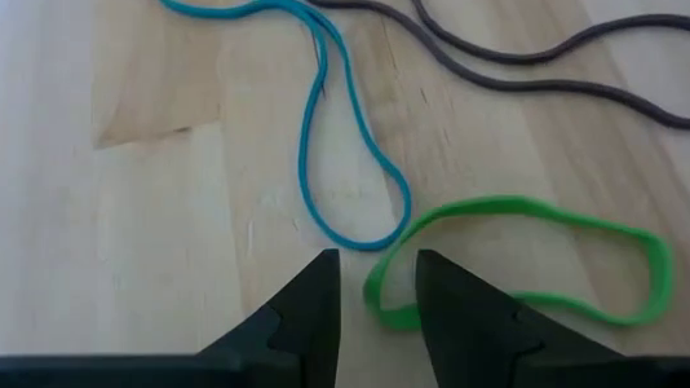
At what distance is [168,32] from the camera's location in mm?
146

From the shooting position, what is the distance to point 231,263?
11.8 centimetres

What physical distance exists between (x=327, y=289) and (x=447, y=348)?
0.03 m

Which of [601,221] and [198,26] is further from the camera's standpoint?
[198,26]

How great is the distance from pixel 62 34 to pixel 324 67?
0.10m

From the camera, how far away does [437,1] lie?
13.8 centimetres

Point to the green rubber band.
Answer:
[533, 250]

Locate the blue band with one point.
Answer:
(312, 101)

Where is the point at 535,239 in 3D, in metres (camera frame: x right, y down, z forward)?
(0.050, 0.012, 0.110)

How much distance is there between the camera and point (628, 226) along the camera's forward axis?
10.8 cm

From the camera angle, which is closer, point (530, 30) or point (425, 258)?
point (425, 258)

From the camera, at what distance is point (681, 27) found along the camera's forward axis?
0.12m

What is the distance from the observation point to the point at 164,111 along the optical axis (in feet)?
0.45

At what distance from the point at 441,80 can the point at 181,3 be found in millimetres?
97

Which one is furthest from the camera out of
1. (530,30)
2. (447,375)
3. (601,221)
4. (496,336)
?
(530,30)

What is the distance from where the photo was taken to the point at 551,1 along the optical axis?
5.23 inches

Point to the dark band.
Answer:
[533,69]

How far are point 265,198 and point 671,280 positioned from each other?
10.8 centimetres

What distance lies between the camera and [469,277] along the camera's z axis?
3.47 inches

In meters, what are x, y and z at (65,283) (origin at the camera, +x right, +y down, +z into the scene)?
(-0.082, 0.026, 0.121)
